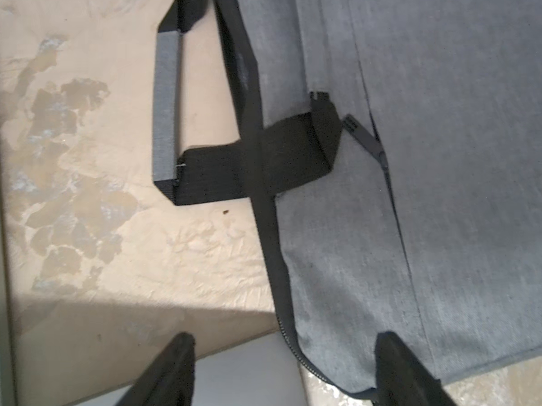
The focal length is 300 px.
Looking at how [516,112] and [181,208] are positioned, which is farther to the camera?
[181,208]

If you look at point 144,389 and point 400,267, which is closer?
point 144,389

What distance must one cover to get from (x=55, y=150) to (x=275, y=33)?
18.3 cm

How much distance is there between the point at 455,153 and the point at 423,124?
0.076 feet

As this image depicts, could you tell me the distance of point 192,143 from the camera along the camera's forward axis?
217mm

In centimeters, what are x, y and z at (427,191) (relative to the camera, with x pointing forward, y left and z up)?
(16.4, -8.8, 0.6)

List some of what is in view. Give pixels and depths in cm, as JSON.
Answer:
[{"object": "black-and-grey handle", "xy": [166, 100], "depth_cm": 21.6}]

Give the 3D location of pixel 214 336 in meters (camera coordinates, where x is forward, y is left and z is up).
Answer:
(0.208, 0.037, -0.082)

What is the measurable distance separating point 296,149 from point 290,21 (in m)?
0.075

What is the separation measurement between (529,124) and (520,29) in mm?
52

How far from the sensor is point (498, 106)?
0.162 meters

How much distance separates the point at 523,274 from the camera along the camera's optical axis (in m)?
0.156

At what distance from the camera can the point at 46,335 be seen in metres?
0.224

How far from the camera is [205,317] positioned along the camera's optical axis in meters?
0.209

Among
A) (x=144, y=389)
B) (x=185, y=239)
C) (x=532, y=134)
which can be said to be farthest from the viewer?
(x=185, y=239)

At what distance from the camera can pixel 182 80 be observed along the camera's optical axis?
0.222m

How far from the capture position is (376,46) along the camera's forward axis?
0.556ft

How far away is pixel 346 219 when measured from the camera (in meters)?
0.170
